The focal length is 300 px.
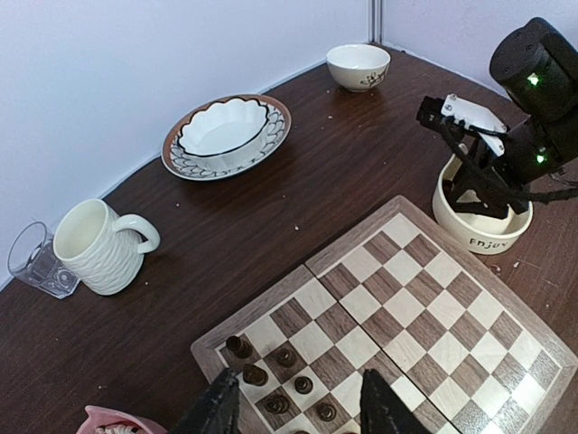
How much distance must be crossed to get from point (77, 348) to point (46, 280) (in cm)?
9.9

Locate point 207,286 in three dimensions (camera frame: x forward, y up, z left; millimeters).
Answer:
(333, -69, 103)

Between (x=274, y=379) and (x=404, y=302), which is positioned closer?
(x=274, y=379)

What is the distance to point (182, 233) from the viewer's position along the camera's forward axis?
0.381m

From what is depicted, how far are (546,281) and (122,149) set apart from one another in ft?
2.159

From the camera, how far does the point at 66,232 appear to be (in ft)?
1.017

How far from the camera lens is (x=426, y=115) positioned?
0.268m

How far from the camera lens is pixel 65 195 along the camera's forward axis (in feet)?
1.373

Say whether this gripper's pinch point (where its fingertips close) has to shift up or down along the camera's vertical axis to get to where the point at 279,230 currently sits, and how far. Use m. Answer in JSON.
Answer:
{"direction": "up", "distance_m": 0.048}

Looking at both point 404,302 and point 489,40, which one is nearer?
point 404,302

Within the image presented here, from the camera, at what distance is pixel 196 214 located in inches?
15.64

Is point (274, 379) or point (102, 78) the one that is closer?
point (274, 379)

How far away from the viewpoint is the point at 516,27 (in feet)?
1.353

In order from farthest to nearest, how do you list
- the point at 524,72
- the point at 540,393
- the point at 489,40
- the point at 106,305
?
1. the point at 489,40
2. the point at 106,305
3. the point at 540,393
4. the point at 524,72

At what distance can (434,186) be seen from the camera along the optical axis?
14.74 inches

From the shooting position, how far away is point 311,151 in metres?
0.441

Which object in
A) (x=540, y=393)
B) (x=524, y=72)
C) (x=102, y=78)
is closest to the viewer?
(x=524, y=72)

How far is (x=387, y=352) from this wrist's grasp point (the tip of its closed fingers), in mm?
181

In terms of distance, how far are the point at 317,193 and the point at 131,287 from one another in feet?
0.888

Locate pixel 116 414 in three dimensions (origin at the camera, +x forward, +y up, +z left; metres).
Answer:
(0.214, -0.178, 0.171)

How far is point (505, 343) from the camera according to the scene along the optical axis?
0.751 feet

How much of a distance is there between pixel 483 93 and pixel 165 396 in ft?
2.364

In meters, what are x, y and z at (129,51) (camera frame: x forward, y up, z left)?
(0.370, 0.269, 0.260)

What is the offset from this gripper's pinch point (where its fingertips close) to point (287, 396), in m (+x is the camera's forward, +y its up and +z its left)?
(0.141, -0.094, 0.010)

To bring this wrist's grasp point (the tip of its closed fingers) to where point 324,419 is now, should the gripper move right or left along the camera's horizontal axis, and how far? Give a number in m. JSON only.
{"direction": "right", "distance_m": 0.021}

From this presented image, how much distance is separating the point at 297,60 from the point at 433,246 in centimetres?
50.9

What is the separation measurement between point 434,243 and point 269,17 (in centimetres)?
50.2
